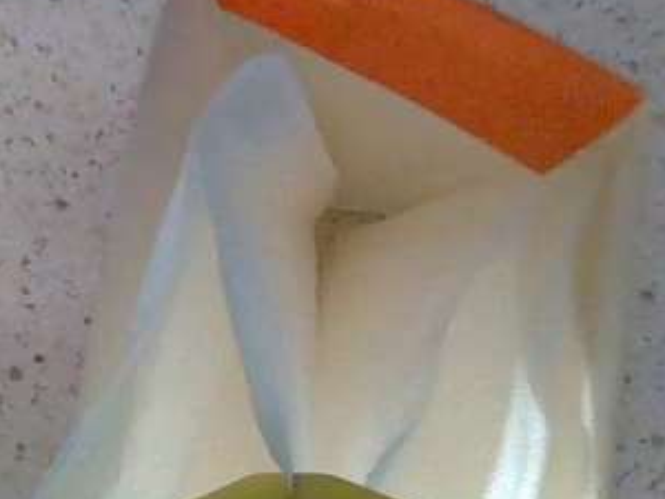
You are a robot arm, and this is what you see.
- Depth reading at the spot at [36, 200], in centimeters?
- about 21.0 centimetres
- Which is closer to where the photo was taken from, the orange pack at pixel [402, 45] or the spot at [575, 14]?
- the orange pack at pixel [402, 45]
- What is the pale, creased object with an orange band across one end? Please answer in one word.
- Bag
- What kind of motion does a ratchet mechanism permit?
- Motion in one direction only
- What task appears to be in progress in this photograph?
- The gripper appears to be grasping or handling a cream-coloured bag lying on a speckled surface.
- Which has more distance from the camera: the spot at [353, 9] or the spot at [29, 80]?
- the spot at [29, 80]
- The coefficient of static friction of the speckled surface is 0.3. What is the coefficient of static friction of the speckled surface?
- The coefficient of static friction of the speckled surface is 0.3.
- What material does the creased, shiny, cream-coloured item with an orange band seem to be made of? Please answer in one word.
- Plastic
